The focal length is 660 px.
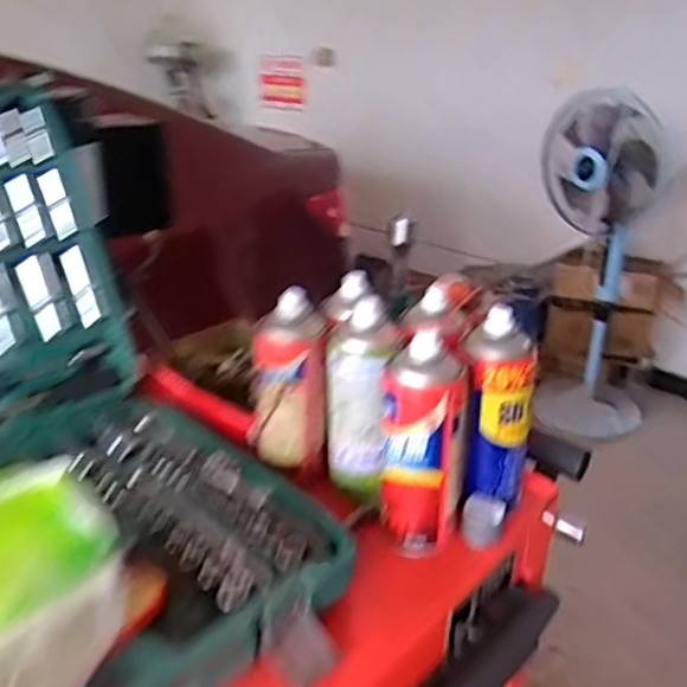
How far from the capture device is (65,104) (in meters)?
0.736

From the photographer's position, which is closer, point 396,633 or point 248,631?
point 248,631

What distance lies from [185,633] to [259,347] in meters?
0.242

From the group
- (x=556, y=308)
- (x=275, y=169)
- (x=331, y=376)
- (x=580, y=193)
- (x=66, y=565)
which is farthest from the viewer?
(x=556, y=308)

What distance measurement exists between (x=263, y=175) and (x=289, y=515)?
1781 millimetres

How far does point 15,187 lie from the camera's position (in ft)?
2.083

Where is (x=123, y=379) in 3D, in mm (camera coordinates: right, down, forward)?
(-227, 37, 681)

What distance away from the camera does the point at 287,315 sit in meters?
0.569

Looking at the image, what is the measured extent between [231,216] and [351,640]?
1.952 m

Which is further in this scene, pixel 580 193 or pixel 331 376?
pixel 580 193

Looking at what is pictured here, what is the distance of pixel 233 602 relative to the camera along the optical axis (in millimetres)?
443

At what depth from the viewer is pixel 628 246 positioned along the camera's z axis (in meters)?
2.588

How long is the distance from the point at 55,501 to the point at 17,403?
0.251 meters

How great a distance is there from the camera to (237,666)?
419 mm

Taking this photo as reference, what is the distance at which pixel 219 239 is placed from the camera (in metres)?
2.310

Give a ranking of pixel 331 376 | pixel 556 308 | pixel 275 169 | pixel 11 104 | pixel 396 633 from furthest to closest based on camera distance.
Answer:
pixel 556 308 → pixel 275 169 → pixel 11 104 → pixel 331 376 → pixel 396 633

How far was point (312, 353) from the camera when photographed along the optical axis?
0.568m

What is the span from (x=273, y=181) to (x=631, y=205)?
4.332ft

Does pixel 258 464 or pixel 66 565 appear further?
pixel 258 464

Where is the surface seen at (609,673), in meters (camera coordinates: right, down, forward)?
(0.663, 0.823, 1.646)

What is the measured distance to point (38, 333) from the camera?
2.088ft

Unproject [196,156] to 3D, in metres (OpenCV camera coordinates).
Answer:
(-0.474, -0.599, 2.120)

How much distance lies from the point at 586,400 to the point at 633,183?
2.842 ft
